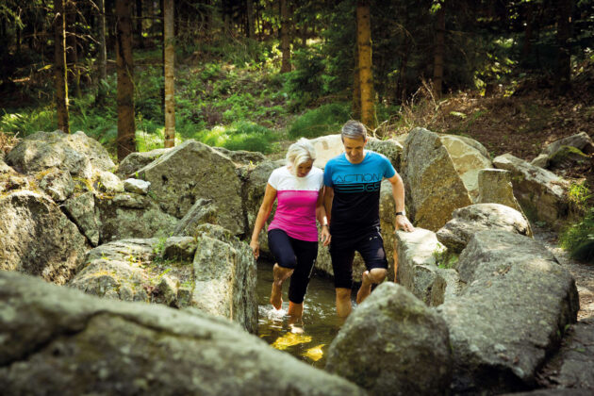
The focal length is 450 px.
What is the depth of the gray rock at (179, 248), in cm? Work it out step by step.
Edges: (164, 248), (196, 248)
True size ≈ 37.8 cm
Size in pixels = 196 − 164 = 32 px
Distance from the camera = focal length × true size / size in pixels = 450 × 37.8 / 32 = 531.6 cm
